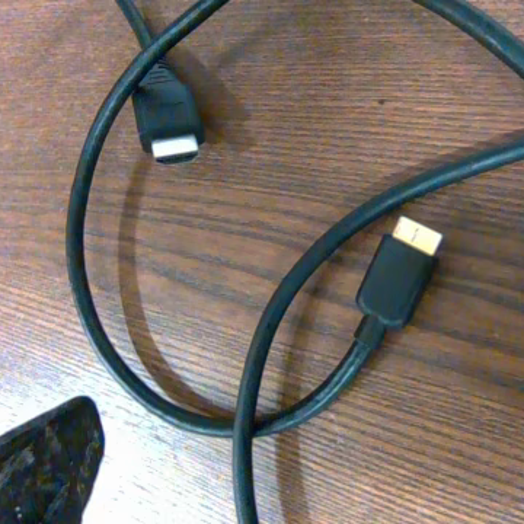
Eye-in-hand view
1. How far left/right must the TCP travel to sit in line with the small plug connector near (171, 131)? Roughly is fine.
Looks like 2 in to the left.
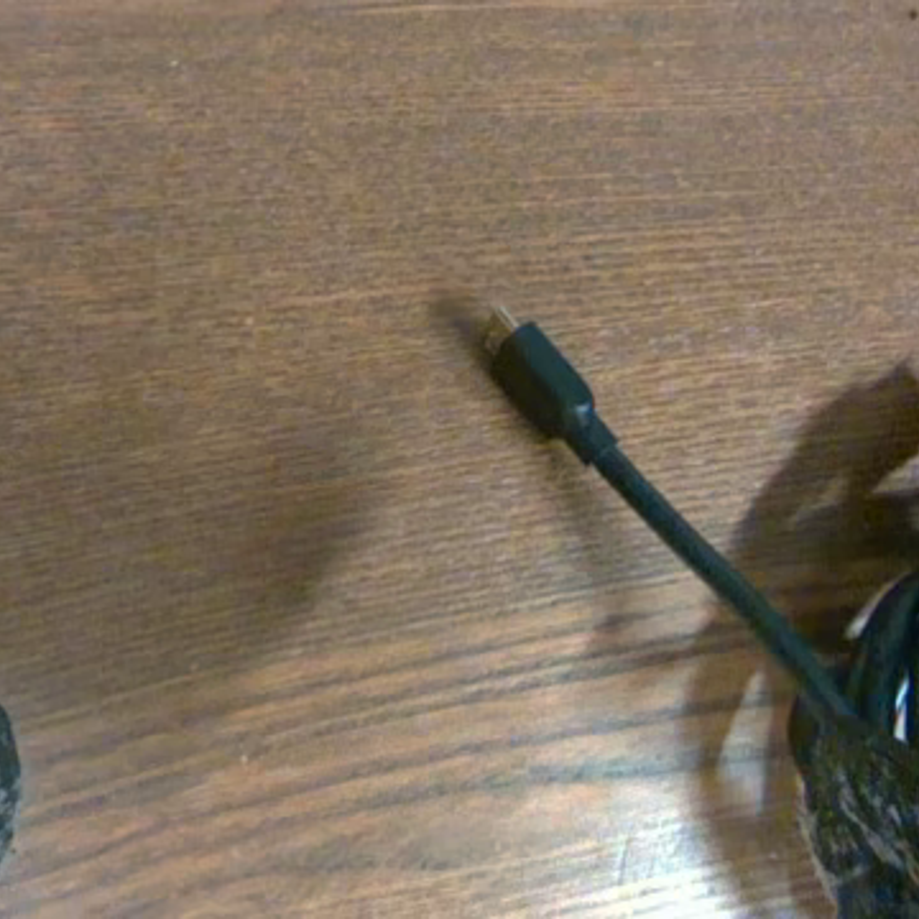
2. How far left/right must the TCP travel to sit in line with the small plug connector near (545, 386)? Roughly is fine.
Looks like 1 in to the right.
